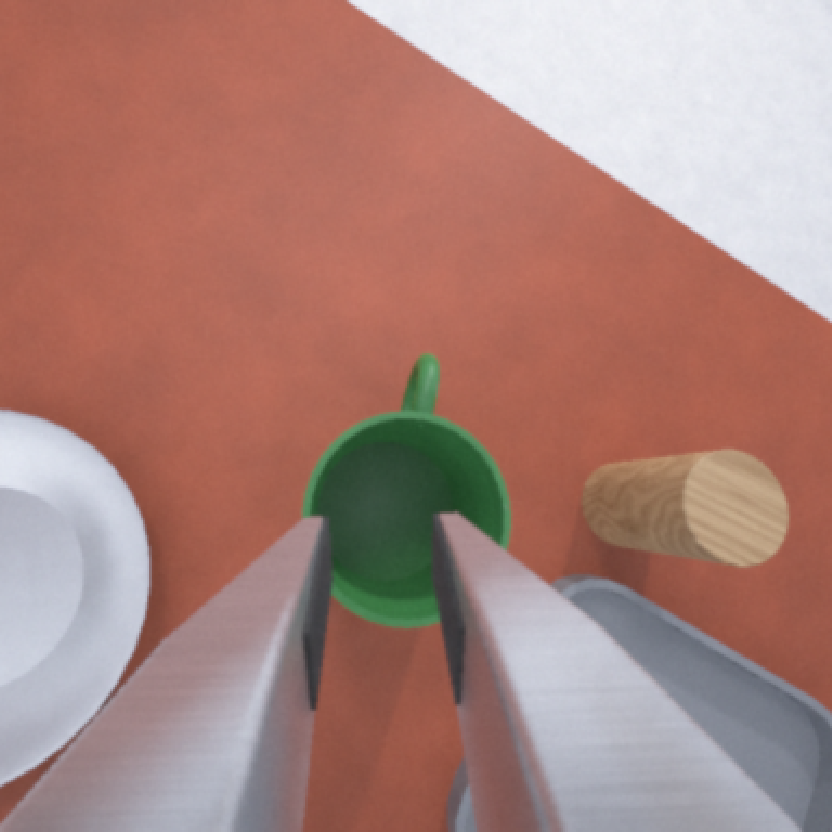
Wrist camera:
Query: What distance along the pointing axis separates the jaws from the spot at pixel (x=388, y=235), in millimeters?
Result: 217 mm
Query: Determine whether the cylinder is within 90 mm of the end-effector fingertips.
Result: no
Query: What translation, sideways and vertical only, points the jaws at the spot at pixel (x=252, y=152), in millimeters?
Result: 78 mm to the left, 124 mm up
